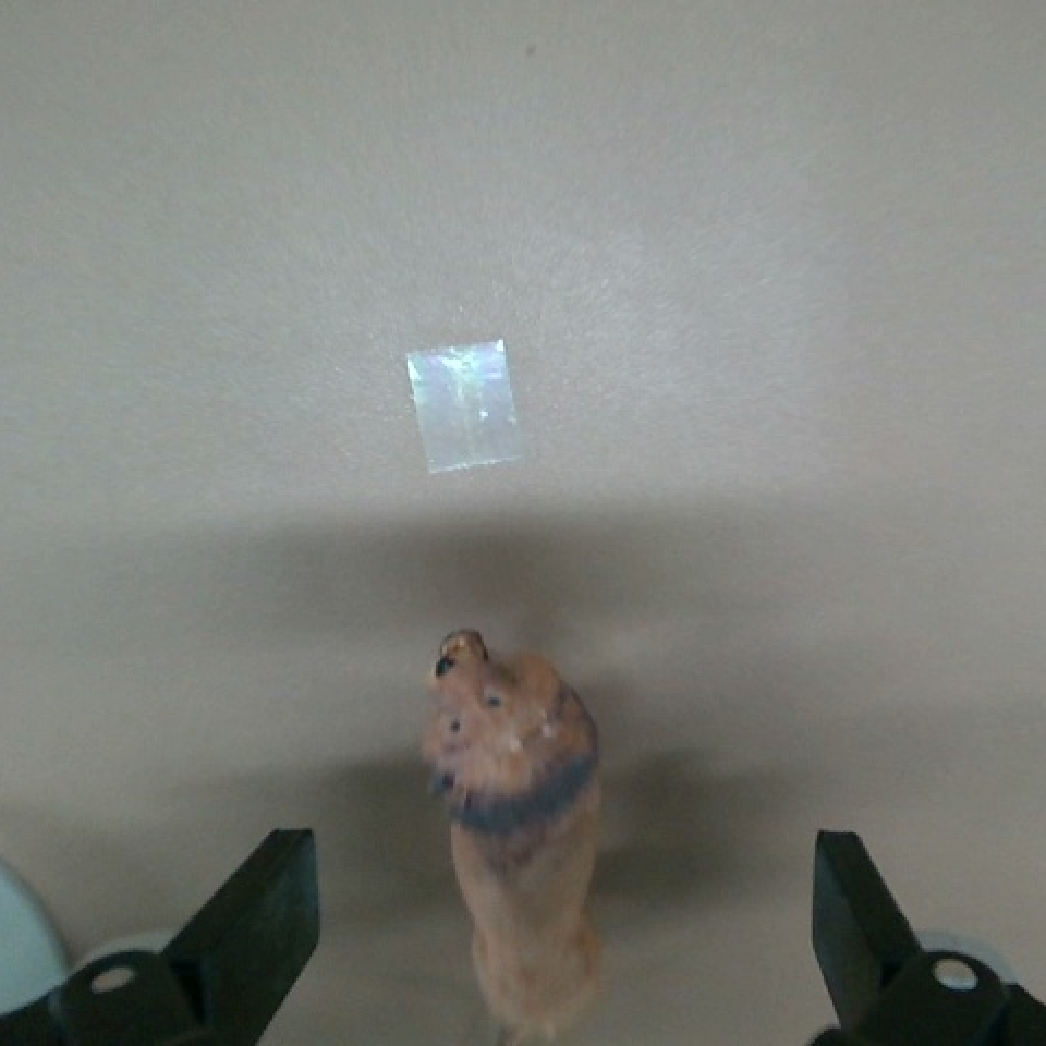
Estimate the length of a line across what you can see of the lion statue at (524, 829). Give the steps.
Actual span ≈ 3.0 cm
Opposite edges: (450, 847), (600, 812)
Apparent span = √((600 - 450)² + (847 - 812)²) = 154 px
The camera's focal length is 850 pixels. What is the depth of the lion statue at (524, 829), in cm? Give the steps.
Distance from the camera = focal length · actual span / apparent span = 850 · 3.0 / 154 = 16.6 cm
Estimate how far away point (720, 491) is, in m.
0.22
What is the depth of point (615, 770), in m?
0.23
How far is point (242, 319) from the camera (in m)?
0.20
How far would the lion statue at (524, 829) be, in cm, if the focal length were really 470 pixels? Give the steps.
Distance from the camera = focal length · actual span / apparent span = 470 · 3.0 / 154 = 9.2 cm
